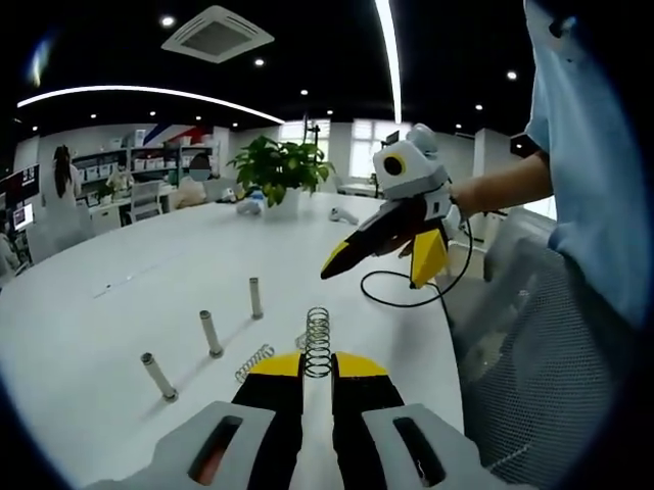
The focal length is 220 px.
**Depth reading at the surface at x=423, y=369 (metres)?**
0.20 m.

**distance from camera to the surface at x=193, y=260 (metres)?**
0.42 m.

**Camera-to-surface at x=283, y=132 range (metres)?**
5.61 m.

**Checking: how far is the surface at x=149, y=335 from my camera right now (metres)?**
0.20 m.

**what depth is the surface at x=462, y=173 at
(Unit: metres)**
4.12 m.

**Please give distance of the surface at x=330, y=125 from the surface at x=462, y=173. (Unit: metres)**
3.70 m.

**Quick one: depth of the surface at x=330, y=125 (metres)?**
5.20 m.

